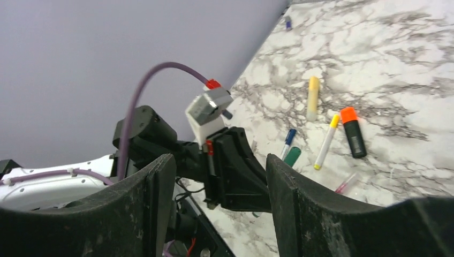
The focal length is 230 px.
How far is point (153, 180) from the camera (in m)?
0.10
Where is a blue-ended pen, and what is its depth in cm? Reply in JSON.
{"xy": [292, 132], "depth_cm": 53.5}
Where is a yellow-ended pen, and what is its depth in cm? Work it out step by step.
Pixel: (333, 125)
Opposite edges: (316, 169), (337, 114)
Span in the image = √((337 - 316)² + (169 - 114)²) = 59 px
Real span ≈ 12.3 cm
Distance = focal length · real span / span in the image = 230 · 12.3 / 59 = 47.9 cm
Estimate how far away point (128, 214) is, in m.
0.08
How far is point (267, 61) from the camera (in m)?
0.73
